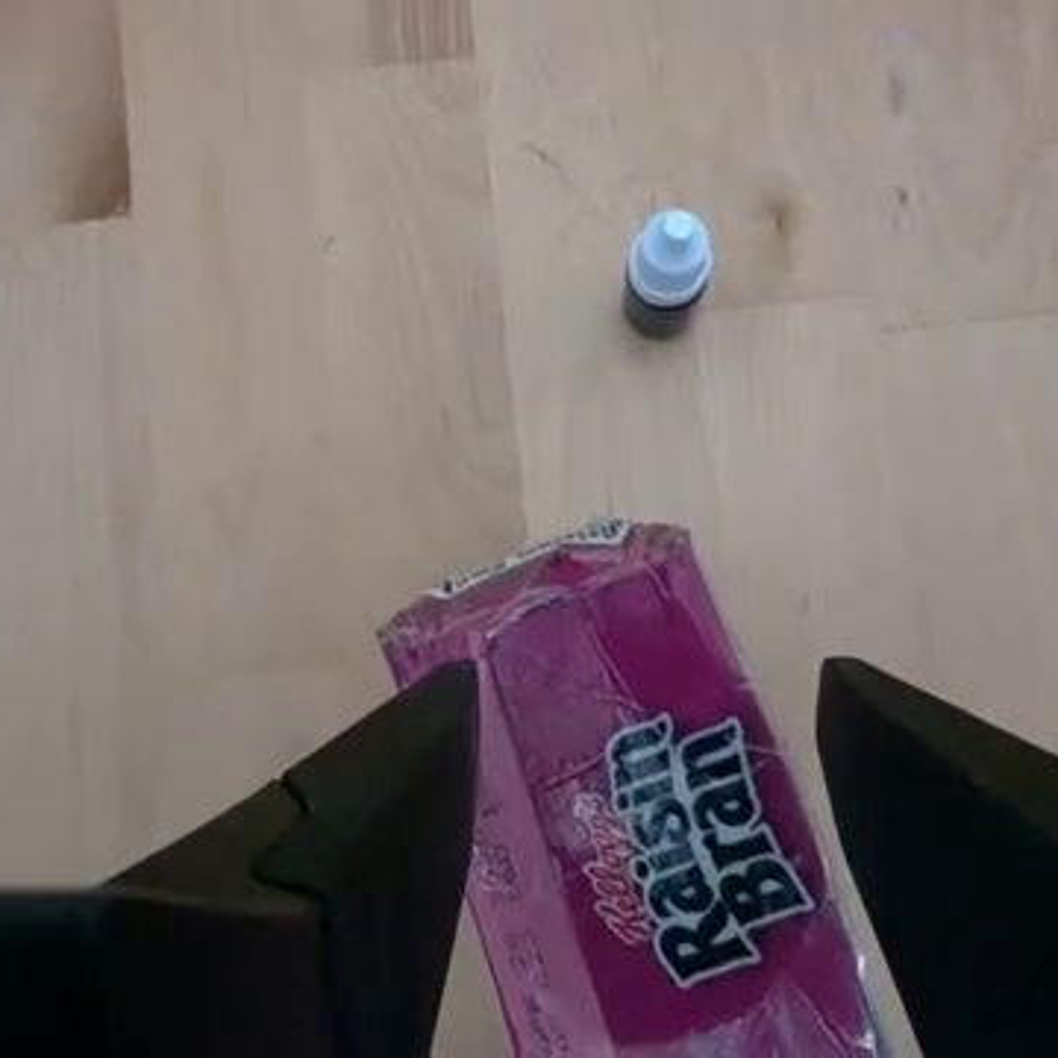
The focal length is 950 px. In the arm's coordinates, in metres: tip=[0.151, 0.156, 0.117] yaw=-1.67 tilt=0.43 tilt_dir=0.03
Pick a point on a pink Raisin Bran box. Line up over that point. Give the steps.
Pink Raisin Bran box: pixel (621, 824)
Spot straight below the gripper: (645, 687)
Gap right in the image ≈ -0.003 m
Gap up in the image ≈ -0.016 m
Image right, in the arm's axes = (cos(yaw), sin(yaw)) = (cos(-1.67), sin(-1.67)) = (-0.099, -0.995)
Image up, in the arm's axes = (-sin(yaw), cos(yaw)) = (0.995, -0.099)
Move = gap right * image right + gap up * image up = -0.003 * (-0.099, -0.995) + (-0.016) * (0.995, -0.099) = (-0.016, 0.005) m
Target = tip + move = (0.151, 0.156) + (-0.016, 0.005) = (0.135, 0.161) m
Distance to move = sqrt((-0.016)^2 + 0.005^2) = 0.017 m
Lined up before moving (within 0.02 m)? 0.017 < 0.02, so yes
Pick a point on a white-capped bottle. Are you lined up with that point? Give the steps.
White-capped bottle: pixel (665, 265)
Spot straight below the gripper: (645, 687)
Gap right in the image ≈ 0.008 m
Gap up in the image ≈ 0.083 m
Image right, in the arm's axes = (cos(yaw), sin(yaw)) = (cos(-1.67), sin(-1.67)) = (-0.099, -0.995)
Image up, in the arm's axes = (-sin(yaw), cos(yaw)) = (0.995, -0.099)
Move = gap right * image right + gap up * image up = 0.008 * (-0.099, -0.995) + 0.083 * (0.995, -0.099) = (0.082, -0.016) m
Target = tip + move = (0.151, 0.156) + (0.082, -0.016) = (0.233, 0.140) m
Distance to move = sqrt(0.082^2 + (-0.016)^2) = 0.084 m
Lined up (within 0.02 m)? 0.084 >= 0.02, so no
